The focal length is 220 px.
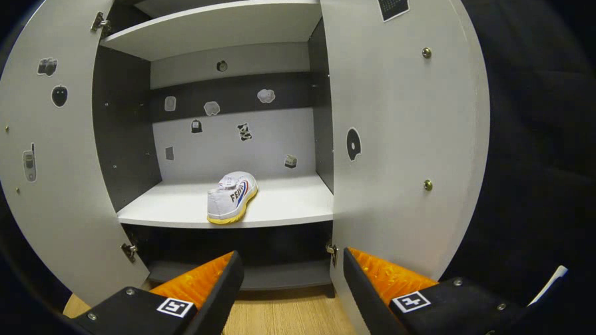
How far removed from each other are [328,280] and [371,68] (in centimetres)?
43.2

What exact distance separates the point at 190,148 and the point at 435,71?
601mm

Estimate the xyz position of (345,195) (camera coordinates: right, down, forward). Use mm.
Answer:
(65, 44, 285)

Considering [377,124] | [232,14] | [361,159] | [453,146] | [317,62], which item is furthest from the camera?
[317,62]

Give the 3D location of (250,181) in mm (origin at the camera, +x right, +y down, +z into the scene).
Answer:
(-100, 35, 444)

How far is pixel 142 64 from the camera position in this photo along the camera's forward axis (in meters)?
0.41

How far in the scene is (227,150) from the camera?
56.7 centimetres

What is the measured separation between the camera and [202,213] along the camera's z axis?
361 mm

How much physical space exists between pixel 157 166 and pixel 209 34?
1.455 ft

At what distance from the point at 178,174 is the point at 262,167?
0.26 metres

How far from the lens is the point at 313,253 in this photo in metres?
0.48

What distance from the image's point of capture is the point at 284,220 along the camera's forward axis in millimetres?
345

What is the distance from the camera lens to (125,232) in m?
0.32

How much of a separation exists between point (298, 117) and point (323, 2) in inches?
14.25

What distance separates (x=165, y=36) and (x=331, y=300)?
2.642 feet

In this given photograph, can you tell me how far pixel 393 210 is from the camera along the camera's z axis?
0.16 meters

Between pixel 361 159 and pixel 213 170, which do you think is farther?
pixel 213 170

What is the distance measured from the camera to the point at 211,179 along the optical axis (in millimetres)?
567

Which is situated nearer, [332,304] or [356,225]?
[356,225]

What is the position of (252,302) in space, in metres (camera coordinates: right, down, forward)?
(-0.107, 0.388, 0.427)

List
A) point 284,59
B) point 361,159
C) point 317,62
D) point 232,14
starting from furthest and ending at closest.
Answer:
point 284,59 > point 317,62 > point 232,14 > point 361,159

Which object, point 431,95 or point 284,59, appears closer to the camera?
point 431,95

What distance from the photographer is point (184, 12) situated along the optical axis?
243mm
